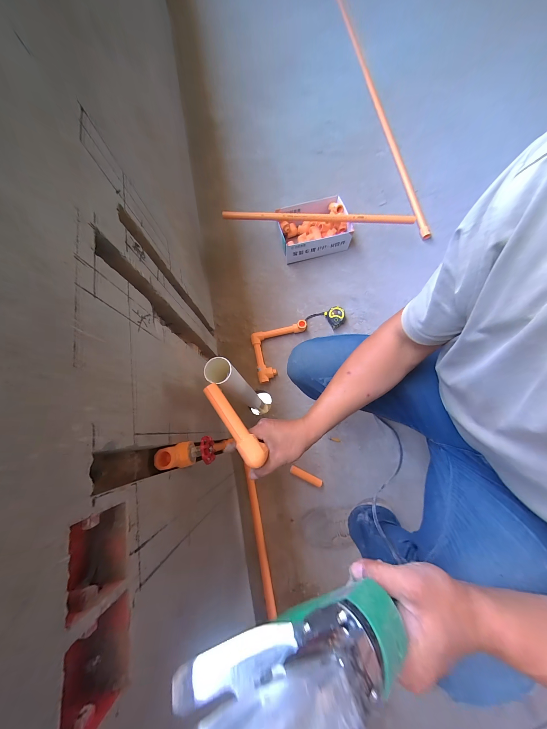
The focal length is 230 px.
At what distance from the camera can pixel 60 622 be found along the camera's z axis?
0.185m

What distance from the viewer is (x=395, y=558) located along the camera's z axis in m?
0.358

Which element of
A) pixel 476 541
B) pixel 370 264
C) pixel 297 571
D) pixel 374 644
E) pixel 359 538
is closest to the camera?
pixel 374 644

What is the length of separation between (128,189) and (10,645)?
2.029 feet

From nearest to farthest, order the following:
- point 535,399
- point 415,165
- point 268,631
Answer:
1. point 268,631
2. point 535,399
3. point 415,165

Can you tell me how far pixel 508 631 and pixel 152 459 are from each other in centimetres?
45.9

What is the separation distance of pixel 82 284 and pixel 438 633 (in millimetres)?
501

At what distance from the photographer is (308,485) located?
2.502 ft

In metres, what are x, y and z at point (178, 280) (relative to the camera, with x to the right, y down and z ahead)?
(-0.265, -0.234, 0.641)

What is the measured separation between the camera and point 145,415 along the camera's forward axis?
0.352 meters

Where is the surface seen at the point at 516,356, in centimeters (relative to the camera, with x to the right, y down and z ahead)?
(23.8, -0.8, 22.6)

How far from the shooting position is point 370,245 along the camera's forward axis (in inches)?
38.94

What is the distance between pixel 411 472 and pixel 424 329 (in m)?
0.633

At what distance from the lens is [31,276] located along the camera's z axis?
0.222 meters

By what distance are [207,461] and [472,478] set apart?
47.3 cm

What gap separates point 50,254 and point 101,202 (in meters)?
0.182

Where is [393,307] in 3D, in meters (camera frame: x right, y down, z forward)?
(0.473, -0.225, 0.914)

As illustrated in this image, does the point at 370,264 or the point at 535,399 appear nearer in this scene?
the point at 535,399

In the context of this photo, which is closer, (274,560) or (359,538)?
(359,538)

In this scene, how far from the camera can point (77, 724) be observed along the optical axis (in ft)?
0.632

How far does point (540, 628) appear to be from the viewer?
0.210 metres

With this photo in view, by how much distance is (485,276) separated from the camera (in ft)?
0.748

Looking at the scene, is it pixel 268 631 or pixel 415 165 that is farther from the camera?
pixel 415 165
